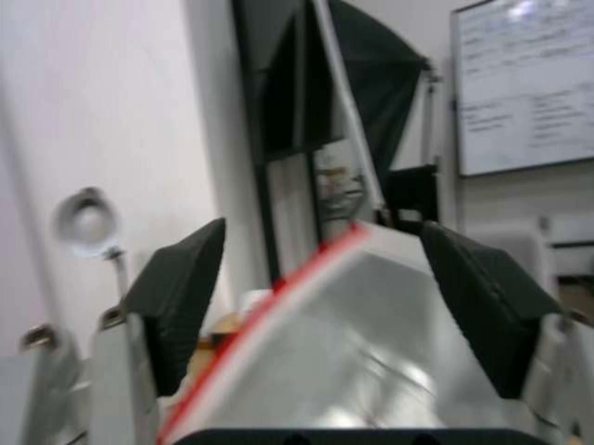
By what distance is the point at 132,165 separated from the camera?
0.88 meters

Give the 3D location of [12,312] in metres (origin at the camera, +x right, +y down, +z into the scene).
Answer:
(-1.026, 0.236, 1.059)

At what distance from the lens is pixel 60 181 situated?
2.865 ft

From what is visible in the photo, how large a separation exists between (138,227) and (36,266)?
428 millimetres

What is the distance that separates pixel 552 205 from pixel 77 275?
1.90 m

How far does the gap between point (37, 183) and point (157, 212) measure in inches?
15.06

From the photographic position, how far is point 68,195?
34.60 inches

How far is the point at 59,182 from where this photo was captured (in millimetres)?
874

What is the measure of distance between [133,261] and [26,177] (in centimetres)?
38.3

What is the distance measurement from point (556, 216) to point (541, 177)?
0.14 meters

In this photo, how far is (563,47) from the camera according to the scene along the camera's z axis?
1136mm

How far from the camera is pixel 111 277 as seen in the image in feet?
3.03

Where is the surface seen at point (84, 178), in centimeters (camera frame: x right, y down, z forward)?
(-62.0, -10.0, 85.6)

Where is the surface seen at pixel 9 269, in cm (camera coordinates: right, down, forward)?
(-98.4, 11.4, 100.6)

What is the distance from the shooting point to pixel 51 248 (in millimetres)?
946

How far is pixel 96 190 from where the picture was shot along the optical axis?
0.85 metres

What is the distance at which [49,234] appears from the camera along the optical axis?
3.065 ft
